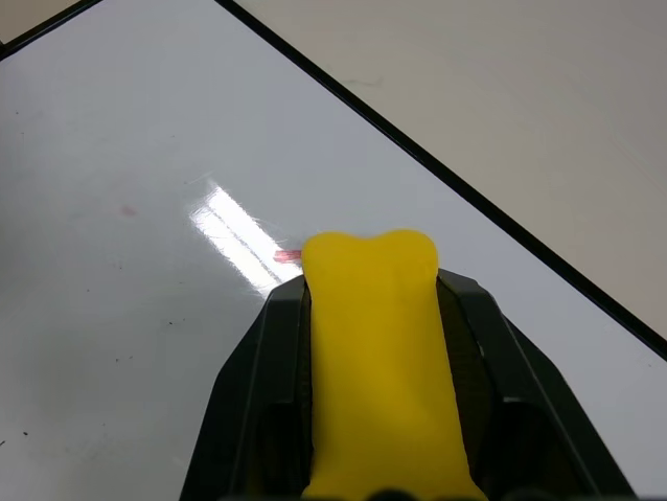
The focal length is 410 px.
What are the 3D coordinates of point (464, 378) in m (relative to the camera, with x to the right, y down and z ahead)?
(0.024, 0.023, 0.075)

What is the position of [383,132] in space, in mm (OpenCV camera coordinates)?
(16, -37, 131)

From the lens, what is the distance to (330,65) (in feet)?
0.463

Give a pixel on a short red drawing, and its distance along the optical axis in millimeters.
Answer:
(286,254), 119 millimeters

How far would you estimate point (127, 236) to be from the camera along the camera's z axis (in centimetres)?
12.0

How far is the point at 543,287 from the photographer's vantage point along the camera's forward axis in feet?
0.360

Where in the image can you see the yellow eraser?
(375, 345)

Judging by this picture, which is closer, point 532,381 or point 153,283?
point 532,381

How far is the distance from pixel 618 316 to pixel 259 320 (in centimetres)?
9.4

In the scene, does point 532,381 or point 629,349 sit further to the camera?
point 629,349

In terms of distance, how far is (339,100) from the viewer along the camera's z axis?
0.135m

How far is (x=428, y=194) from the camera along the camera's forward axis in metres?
0.121

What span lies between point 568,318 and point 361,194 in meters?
0.065

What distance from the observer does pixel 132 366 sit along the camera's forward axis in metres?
0.106

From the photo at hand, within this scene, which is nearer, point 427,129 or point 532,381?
point 532,381

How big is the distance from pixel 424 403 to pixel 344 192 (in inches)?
2.59

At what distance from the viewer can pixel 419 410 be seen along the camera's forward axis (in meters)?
0.079

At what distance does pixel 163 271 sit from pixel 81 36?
9.8cm

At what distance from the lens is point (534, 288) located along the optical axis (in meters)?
0.109
